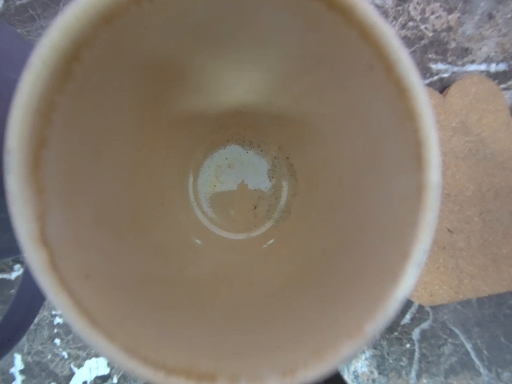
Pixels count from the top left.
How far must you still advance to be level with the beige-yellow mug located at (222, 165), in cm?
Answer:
6.1 centimetres ahead.
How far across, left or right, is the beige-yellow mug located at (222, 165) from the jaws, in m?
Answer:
It comes to 0.011 metres left.
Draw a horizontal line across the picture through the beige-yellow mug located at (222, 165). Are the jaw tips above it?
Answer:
No.
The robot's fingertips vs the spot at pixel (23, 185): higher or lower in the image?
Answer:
The robot's fingertips are lower in the image.
